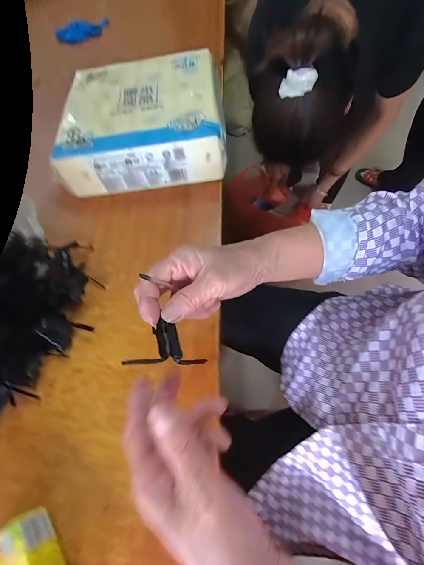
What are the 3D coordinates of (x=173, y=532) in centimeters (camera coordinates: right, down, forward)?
(-2.4, 15.2, 16.3)

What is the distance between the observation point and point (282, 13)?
41.4 cm

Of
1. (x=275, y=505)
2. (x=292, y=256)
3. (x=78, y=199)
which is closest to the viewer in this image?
(x=292, y=256)

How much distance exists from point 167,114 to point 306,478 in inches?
23.15

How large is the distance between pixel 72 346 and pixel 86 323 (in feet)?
0.12

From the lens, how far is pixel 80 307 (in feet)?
1.33

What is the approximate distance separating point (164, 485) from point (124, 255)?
343mm

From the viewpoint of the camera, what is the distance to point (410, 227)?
0.29 metres

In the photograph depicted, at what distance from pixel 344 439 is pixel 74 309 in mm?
387

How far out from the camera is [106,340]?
38.2cm

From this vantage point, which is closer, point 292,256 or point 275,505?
point 292,256

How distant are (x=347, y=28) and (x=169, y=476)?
2.160 feet

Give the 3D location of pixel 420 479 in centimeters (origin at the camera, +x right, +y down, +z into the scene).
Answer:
(14.9, 14.1, 19.3)

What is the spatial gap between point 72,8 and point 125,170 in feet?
3.90

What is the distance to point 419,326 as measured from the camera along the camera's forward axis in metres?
0.21

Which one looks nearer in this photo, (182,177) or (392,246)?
(392,246)

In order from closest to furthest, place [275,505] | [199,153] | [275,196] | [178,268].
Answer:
[178,268]
[275,505]
[199,153]
[275,196]

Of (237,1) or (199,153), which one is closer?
(199,153)

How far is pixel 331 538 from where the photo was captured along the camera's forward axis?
0.32m

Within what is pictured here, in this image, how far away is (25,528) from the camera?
0.26 metres

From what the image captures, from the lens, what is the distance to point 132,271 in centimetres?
42.9

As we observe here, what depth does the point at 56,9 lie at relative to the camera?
110.2 cm

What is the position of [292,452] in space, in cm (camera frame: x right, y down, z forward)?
(10.5, 22.3, 35.2)
